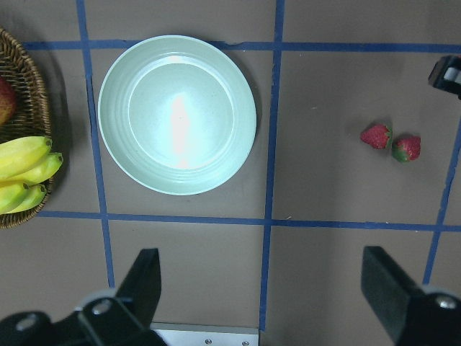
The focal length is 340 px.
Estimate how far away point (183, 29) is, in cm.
40.5
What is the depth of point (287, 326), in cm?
53.8
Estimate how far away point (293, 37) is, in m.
0.402
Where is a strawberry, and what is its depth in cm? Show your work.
Position in the image: (378, 136)
Endpoints: (360, 136), (391, 136)
Size in pixels = 391 − 360 = 31 px
True size ≈ 3.6 cm
Depth = focal length × true size / size in pixels = 340 × 3.6 / 31 = 39.5 cm
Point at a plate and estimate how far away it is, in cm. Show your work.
Position in the image: (176, 111)
Endpoints: (177, 35), (177, 194)
Size in pixels = 194 − 35 = 159 px
True size ≈ 19.5 cm
Depth = focal length × true size / size in pixels = 340 × 19.5 / 159 = 41.7 cm
